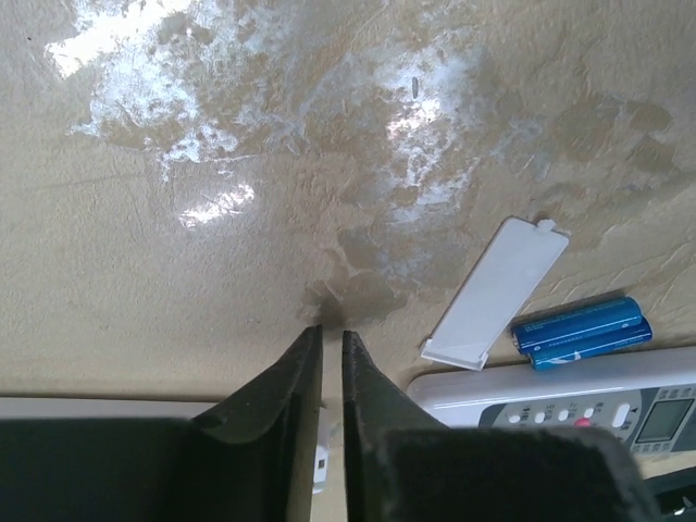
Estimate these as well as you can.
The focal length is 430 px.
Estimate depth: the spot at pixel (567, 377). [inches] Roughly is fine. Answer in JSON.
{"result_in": 6}

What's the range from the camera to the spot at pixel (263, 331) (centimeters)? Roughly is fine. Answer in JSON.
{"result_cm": 15}

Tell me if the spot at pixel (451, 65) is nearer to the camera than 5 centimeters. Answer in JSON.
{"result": false}

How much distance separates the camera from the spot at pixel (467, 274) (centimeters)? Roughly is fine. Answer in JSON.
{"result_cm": 14}

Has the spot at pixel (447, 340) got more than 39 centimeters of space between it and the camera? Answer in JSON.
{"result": false}

